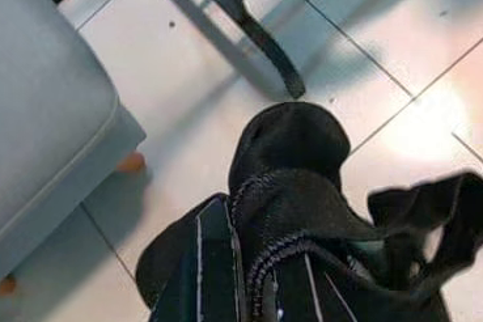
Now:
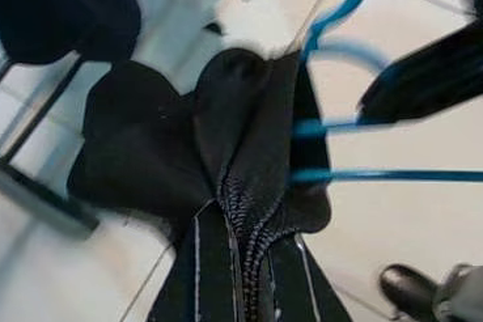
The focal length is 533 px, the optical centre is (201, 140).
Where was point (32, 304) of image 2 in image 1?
[218, 152]
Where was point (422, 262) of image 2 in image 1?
out of view
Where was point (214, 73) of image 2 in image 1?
moved
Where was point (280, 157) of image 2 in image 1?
on the gripper
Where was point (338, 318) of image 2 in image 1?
on the gripper
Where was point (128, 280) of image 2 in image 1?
hidden
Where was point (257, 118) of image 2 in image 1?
moved
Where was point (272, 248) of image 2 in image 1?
on the gripper
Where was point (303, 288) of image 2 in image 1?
on the gripper
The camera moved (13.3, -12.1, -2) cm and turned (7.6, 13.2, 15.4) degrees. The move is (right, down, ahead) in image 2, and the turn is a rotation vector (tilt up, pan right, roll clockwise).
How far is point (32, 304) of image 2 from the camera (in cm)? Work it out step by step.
In image 1: (218, 152)
Lens distortion: small
With the camera's turn undone = (218, 152) rotated by (-7.6, -13.2, -15.4) degrees = (107, 235)
Parallax in x = 107 - 32 = 75 px
Pixels from centre = 107 - 201 = -94 px
Depth = (focal length · move right - pixels from centre · move ahead) / parallax = (533 · 13.3 - (-94) · (-2)) / 75 = (7088.9 - 188) / 75 = 6900.9 / 75 = 92.0 cm
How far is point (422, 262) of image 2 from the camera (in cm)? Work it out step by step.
In image 1: out of view, so can't triangulate
Depth by eye ≈ 82.0 cm
